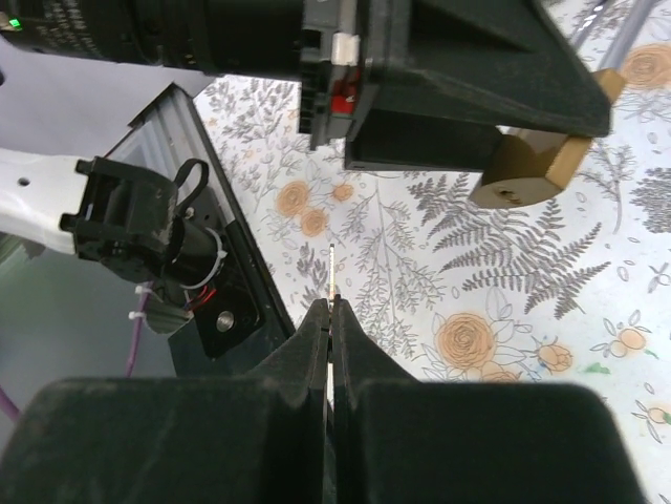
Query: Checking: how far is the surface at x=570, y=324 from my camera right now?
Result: 26.3cm from the camera.
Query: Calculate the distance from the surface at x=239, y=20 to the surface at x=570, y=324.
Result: I'd say 25.5cm.
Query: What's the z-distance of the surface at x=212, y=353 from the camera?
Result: Somewhere near 39.1cm.
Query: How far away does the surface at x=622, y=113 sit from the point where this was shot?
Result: Looks like 29.1cm.
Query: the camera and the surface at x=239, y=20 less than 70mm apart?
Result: No
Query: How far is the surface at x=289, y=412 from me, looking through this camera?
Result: About 4.2cm.
